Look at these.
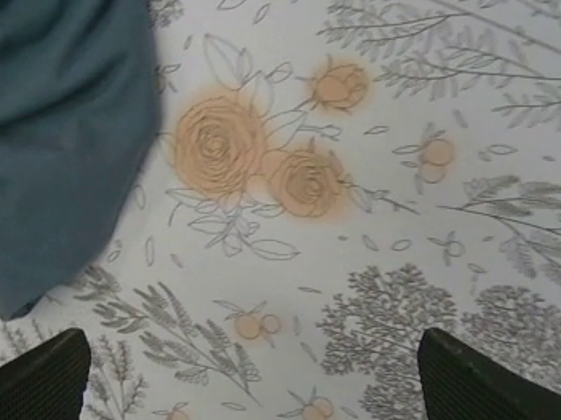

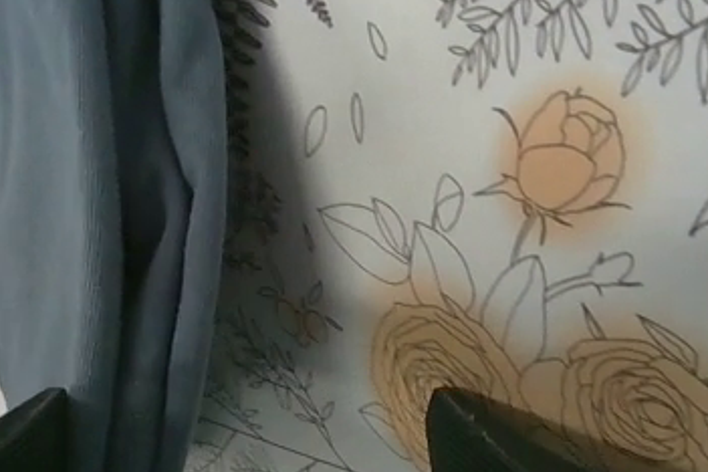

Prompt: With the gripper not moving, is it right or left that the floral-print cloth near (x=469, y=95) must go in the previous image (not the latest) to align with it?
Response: left

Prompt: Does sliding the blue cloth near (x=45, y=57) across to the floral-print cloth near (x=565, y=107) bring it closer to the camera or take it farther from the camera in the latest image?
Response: closer

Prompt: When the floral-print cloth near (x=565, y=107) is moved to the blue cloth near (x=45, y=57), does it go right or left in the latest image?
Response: left

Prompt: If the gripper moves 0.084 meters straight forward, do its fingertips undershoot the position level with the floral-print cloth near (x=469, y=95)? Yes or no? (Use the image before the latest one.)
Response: yes

